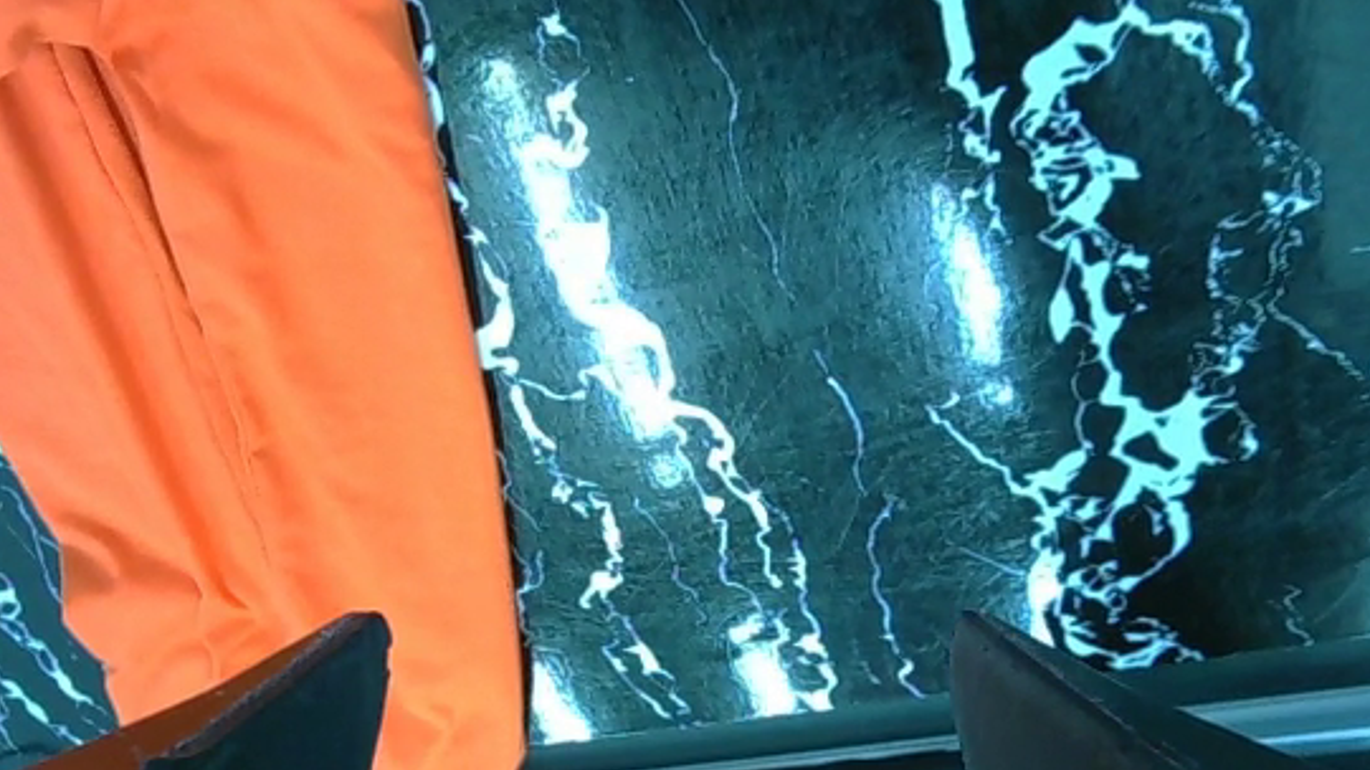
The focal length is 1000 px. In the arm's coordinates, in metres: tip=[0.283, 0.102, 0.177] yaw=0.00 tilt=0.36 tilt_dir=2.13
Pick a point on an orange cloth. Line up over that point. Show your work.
Orange cloth: pixel (150, 193)
Going straight down, the gripper lands at: (781, 267)
Gap right in the image ≈ -0.199 m
Gap up in the image ≈ 0.015 m
Image right, in the arm's axes = (cos(yaw), sin(yaw)) = (cos(0.00), sin(0.00)) = (1.000, 0.000)
Image up, in the arm's axes = (-sin(yaw), cos(yaw)) = (0.000, 1.000)
Move = gap right × image right + gap up × image up = -0.199 × (1.000, 0.000) + 0.015 × (0.000, 1.000) = (-0.199, 0.015) m
Goal = tip + move = (0.283, 0.102) + (-0.199, 0.015) = (0.084, 0.117) m
Distance to move = √((-0.199)² + 0.015²) = 0.200 m
Already lined up (within 0.02 m)? 0.200 ≥ 0.02, so no
